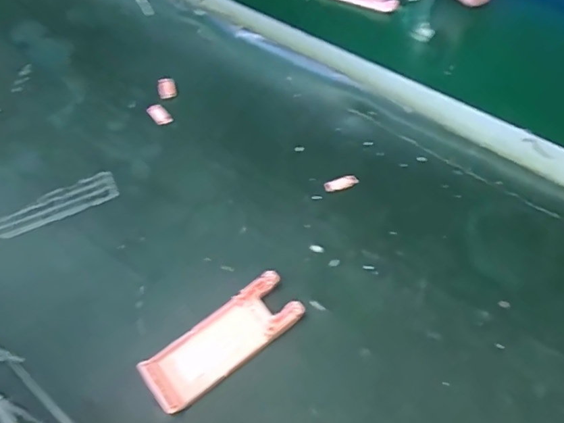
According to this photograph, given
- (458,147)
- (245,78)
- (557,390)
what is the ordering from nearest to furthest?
(557,390) < (458,147) < (245,78)

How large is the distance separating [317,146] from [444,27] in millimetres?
251

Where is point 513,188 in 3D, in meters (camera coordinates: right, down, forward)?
(0.196, -0.020, 0.388)

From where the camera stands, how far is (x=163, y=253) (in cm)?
37.9

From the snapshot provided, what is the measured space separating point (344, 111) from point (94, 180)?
22.1cm

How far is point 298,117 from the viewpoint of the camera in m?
0.432

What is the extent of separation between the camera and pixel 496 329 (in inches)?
13.16

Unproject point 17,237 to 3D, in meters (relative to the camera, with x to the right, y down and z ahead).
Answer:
(-0.200, 0.019, 0.394)

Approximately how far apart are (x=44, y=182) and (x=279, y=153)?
0.193 meters

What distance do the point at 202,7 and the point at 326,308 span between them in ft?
1.120

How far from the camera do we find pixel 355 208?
390 millimetres

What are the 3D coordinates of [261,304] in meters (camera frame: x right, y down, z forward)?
(-0.014, 0.066, 0.347)

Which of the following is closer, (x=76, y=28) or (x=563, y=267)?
(x=563, y=267)

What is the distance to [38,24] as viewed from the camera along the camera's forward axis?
0.511 m

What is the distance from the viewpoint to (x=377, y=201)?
15.38 inches

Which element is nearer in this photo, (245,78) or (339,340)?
(339,340)

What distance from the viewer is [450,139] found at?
0.406m

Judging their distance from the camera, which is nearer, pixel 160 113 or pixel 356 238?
pixel 356 238

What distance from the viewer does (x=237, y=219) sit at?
0.388 m

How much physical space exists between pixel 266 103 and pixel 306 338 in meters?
0.216

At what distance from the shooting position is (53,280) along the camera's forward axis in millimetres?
371

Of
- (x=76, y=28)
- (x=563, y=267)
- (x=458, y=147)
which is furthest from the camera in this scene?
(x=76, y=28)

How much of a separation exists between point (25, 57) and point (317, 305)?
377 mm
